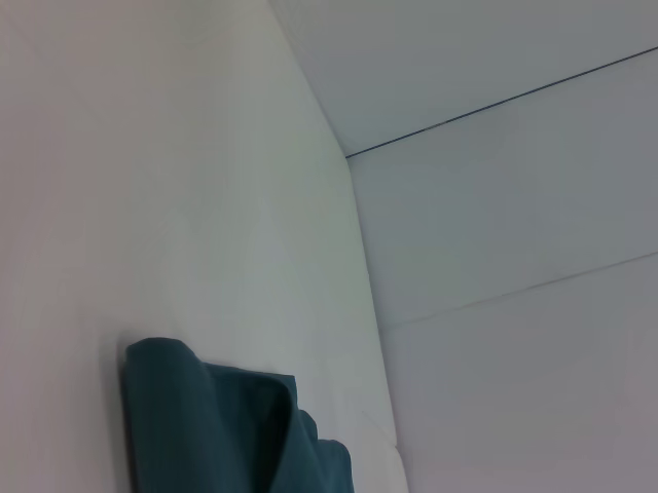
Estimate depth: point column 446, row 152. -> It's about 113.0 cm away.
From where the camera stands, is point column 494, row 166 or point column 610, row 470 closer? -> That would be point column 610, row 470.
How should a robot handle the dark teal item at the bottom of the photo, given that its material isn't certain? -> Approach it slowly and grip it gently until its firmness is known.
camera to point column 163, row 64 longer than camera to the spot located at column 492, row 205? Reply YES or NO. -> NO
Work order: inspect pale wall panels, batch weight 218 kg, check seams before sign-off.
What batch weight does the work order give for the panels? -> 218 kg
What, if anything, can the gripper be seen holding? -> Nothing that can be clearly seen
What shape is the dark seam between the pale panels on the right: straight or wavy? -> Straight
